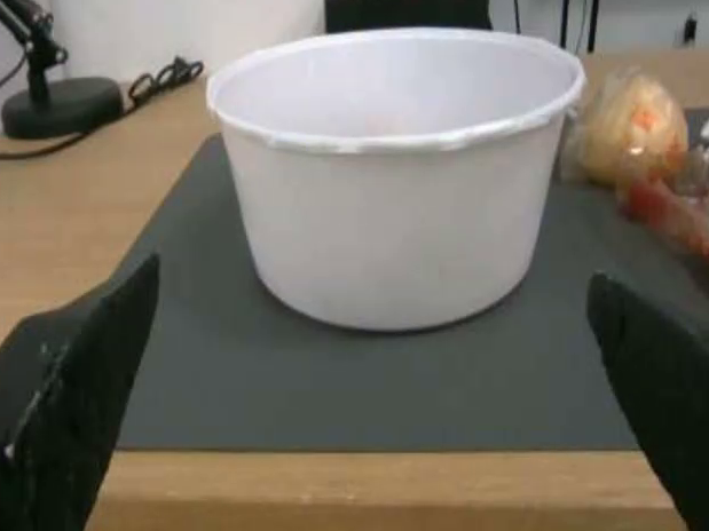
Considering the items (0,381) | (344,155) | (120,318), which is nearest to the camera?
(0,381)

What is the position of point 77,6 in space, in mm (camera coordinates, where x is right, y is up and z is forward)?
(-416, 292, 823)

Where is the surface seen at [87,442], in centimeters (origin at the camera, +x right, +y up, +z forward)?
(-4.7, -2.3, 9.4)

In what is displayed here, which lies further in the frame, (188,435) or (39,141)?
(39,141)

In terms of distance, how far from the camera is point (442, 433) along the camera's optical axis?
0.256 m

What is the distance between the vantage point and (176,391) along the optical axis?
0.285 m

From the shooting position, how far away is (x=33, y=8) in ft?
2.133

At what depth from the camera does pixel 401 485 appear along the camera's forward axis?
0.238 m

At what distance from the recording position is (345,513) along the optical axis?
0.779ft

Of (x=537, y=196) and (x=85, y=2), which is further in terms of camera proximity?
(x=85, y=2)

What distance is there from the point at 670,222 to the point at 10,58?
0.871m

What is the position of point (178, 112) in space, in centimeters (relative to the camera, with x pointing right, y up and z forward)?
(-22.0, 14.3, 69.1)

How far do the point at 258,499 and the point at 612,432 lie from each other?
0.158 meters

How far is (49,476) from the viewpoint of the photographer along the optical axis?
0.082 meters

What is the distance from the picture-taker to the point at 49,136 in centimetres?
63.9

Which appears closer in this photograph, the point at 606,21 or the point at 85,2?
the point at 85,2

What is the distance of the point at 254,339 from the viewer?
0.316 m

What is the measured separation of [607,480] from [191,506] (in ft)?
0.584

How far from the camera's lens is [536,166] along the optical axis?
11.44 inches

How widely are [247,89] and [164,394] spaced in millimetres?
182

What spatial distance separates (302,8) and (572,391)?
654mm

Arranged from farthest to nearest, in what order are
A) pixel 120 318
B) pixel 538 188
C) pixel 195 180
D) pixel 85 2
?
1. pixel 85 2
2. pixel 195 180
3. pixel 538 188
4. pixel 120 318

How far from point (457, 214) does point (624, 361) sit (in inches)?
6.43
